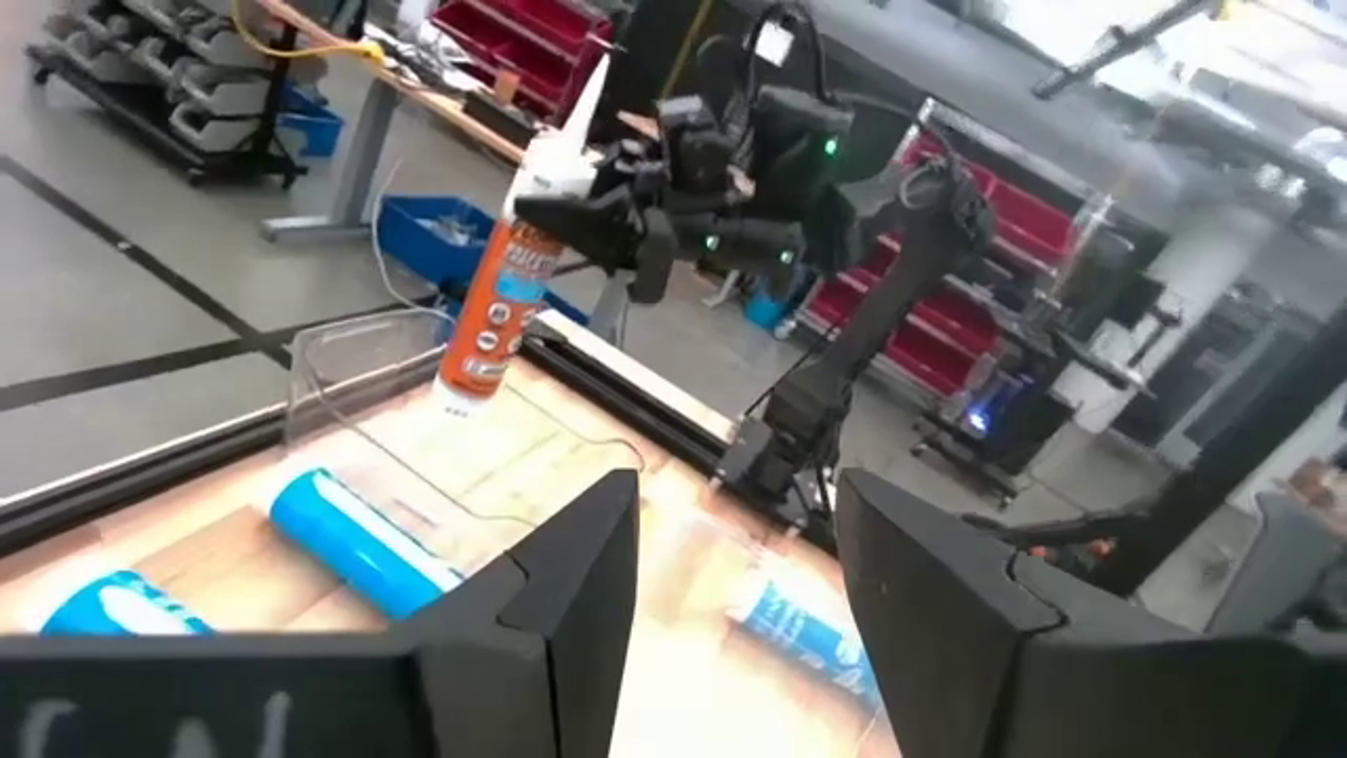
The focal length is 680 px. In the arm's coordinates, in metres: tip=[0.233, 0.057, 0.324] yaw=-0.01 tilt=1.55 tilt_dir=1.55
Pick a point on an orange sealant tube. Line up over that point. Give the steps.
Orange sealant tube: pixel (489, 316)
Going straight down, the gripper lands: below the picture
Error right in the picture: about -0.097 m
Error up in the picture: about 0.385 m
Picture right, in the arm's axes = (cos(yaw), sin(yaw)) = (cos(-0.01), sin(-0.01)) = (1.000, -0.010)
Picture up, in the arm's axes = (-sin(yaw), cos(yaw)) = (0.010, 1.000)
Move = error right * picture right + error up * picture up = -0.097 * (1.000, -0.010) + 0.385 * (0.010, 1.000) = (-0.093, 0.386) m
New position = tip + move = (0.233, 0.057) + (-0.093, 0.386) = (0.140, 0.443) m
Length of the move = sqrt((-0.093)^2 + 0.386^2) = 0.397 m
Lined up before moving (within 0.02 m)? 0.397 >= 0.02, so no
